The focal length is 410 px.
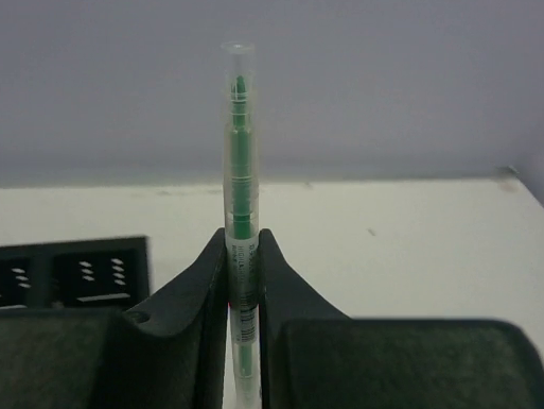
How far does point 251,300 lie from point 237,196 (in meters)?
0.04

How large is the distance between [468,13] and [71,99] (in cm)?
55.8

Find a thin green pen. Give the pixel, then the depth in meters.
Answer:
(239,146), 0.113 meters

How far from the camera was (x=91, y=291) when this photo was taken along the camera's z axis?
0.41 meters

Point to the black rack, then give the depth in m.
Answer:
(36, 275), 0.352 m

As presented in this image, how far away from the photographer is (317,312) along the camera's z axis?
0.08 m

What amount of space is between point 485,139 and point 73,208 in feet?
2.41

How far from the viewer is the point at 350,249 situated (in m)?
0.61

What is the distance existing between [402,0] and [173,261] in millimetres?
457

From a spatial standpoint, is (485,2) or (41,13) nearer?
(41,13)

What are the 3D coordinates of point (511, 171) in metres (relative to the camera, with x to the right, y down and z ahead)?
(0.495, -0.068, 0.856)

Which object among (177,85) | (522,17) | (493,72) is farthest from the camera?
(493,72)

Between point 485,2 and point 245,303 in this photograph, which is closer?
point 245,303

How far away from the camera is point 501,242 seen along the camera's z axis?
0.69 metres

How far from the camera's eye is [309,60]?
57.3cm

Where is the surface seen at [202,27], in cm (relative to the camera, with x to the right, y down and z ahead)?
(-8.7, -21.9, 50.1)

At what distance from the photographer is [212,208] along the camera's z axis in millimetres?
616

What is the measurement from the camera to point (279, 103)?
0.62 metres

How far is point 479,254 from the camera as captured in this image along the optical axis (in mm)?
657
